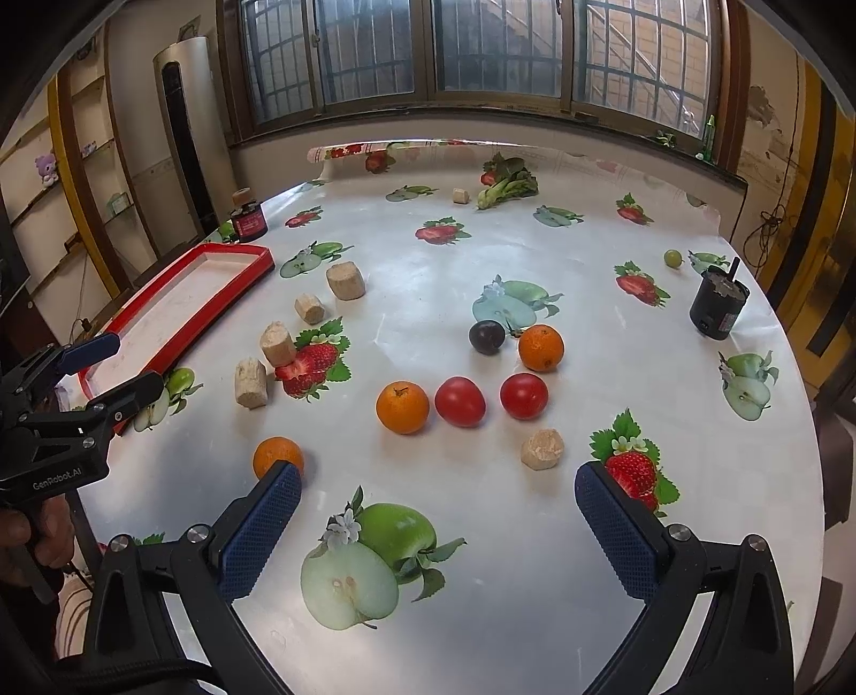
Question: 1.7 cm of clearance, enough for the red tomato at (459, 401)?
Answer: no

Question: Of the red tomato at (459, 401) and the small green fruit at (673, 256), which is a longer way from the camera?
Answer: the small green fruit

